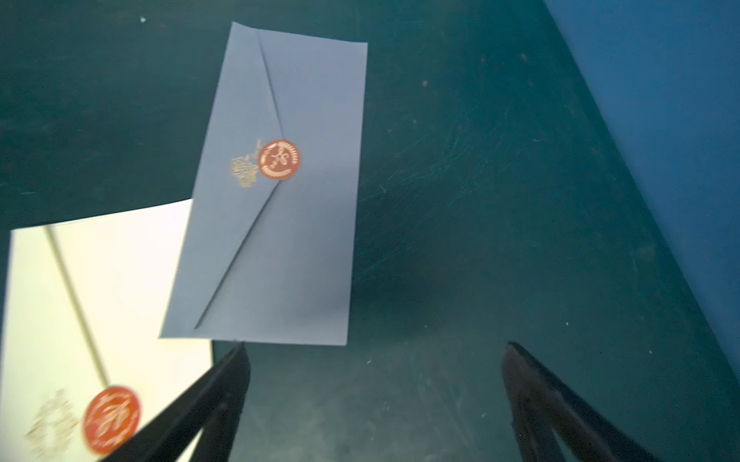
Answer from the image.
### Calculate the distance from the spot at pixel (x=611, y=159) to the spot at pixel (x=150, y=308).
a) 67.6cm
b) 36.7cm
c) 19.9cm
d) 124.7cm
b) 36.7cm

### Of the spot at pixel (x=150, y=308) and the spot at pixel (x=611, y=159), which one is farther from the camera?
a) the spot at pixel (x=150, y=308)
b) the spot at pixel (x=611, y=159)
b) the spot at pixel (x=611, y=159)

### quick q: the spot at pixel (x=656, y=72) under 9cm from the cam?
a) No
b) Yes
a) No

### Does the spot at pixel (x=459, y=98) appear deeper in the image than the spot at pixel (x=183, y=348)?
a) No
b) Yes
b) Yes

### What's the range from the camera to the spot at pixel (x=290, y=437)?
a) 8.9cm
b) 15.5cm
b) 15.5cm

